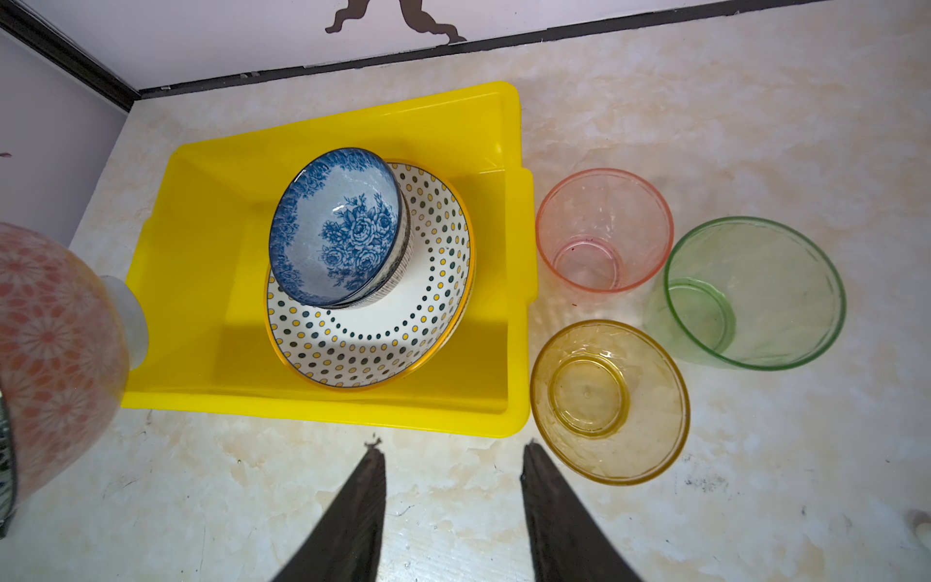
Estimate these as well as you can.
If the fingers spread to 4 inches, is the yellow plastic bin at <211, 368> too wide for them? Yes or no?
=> yes
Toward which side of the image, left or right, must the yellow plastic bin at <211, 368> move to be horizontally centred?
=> right
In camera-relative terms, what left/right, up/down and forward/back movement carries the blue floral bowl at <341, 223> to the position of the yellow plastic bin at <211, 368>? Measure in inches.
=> 6.6 inches to the left, 5.6 inches down, 2.7 inches forward
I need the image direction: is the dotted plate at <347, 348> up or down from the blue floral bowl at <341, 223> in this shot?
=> down
